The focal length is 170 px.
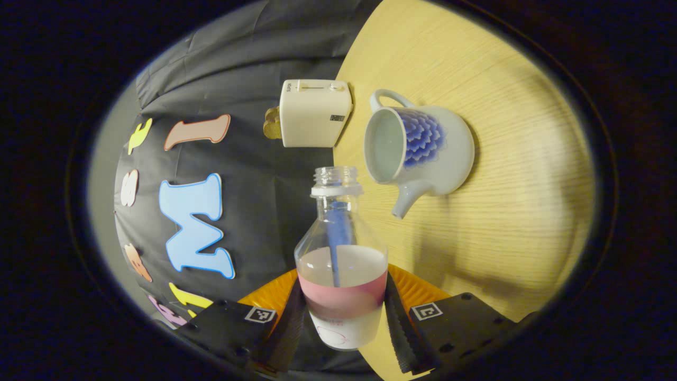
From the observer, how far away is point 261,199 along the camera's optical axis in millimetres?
474

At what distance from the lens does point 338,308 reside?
83mm

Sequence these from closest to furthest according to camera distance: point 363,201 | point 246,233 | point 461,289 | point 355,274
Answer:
point 355,274 → point 461,289 → point 363,201 → point 246,233

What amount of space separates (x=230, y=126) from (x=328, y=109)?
398 mm

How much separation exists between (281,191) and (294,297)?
445mm

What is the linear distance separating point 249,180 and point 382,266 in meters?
0.493

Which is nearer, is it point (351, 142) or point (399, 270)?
point (399, 270)

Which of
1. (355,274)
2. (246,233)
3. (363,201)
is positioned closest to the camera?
(355,274)

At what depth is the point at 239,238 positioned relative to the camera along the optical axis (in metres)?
0.439

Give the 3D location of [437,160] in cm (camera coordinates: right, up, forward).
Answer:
(6.5, 2.5, 9.6)

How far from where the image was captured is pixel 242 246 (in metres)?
0.438

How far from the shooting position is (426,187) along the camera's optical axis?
0.106 metres

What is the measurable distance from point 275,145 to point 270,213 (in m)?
0.246

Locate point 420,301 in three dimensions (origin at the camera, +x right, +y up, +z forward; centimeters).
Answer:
(4.7, -7.0, 7.0)

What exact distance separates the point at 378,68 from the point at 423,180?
0.844 feet

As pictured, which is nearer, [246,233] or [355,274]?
[355,274]

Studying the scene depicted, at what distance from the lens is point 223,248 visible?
41.6 cm

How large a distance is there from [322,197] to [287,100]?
29.9 centimetres

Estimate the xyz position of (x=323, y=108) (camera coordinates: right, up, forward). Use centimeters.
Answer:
(-3.2, 20.6, 31.4)

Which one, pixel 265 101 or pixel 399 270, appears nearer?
pixel 399 270

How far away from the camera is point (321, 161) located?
21.41 inches

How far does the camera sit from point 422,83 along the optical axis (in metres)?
0.134

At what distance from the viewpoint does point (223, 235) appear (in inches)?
16.68
